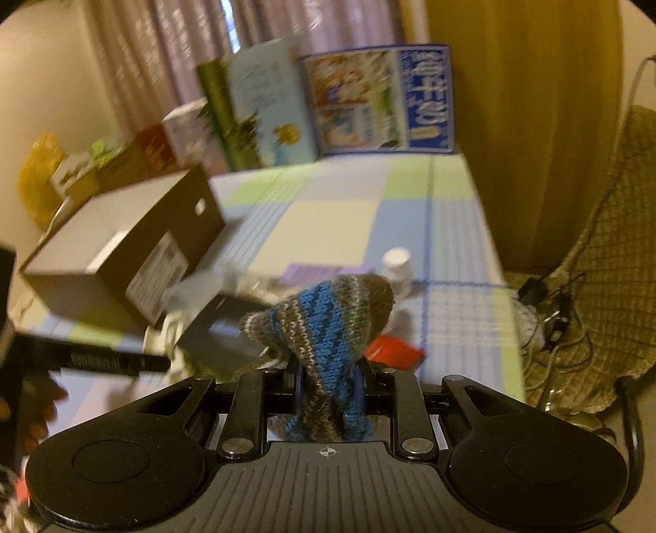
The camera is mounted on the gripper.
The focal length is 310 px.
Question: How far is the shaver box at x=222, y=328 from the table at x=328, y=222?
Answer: Approximately 235 millimeters

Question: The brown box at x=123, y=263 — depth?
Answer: Approximately 282 millimeters

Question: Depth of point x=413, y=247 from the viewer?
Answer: Approximately 361 millimeters

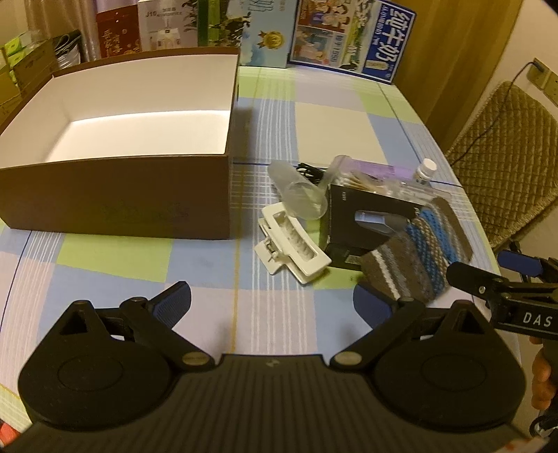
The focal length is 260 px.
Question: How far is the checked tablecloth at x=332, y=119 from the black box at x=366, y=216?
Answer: Approximately 244 millimeters

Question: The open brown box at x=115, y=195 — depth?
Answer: Approximately 196 millimeters

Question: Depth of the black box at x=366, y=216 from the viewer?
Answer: Approximately 253 millimeters

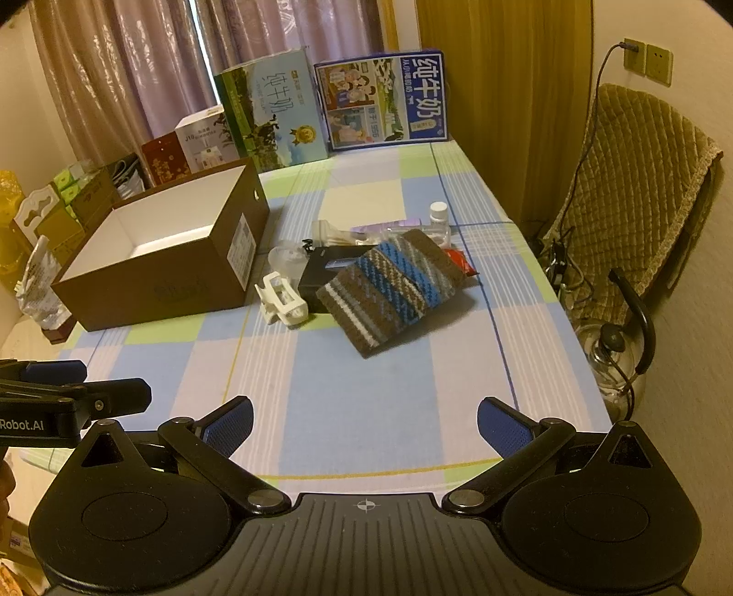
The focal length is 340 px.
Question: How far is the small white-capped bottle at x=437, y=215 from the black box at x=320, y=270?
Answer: Approximately 185 millimeters

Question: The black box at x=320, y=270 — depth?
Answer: Approximately 397 millimeters

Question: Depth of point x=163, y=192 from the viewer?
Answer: Approximately 534 millimeters

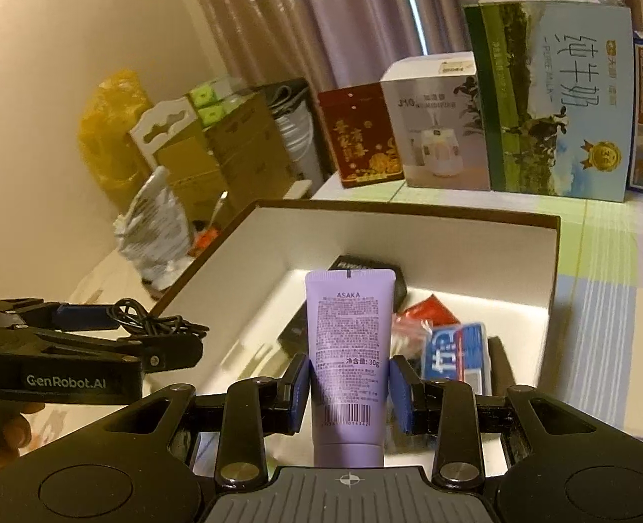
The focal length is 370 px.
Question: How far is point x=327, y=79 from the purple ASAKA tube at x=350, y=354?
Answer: Approximately 1548 millimeters

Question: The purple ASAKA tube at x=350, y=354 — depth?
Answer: Approximately 134 millimeters

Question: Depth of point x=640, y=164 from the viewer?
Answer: Approximately 361 millimeters

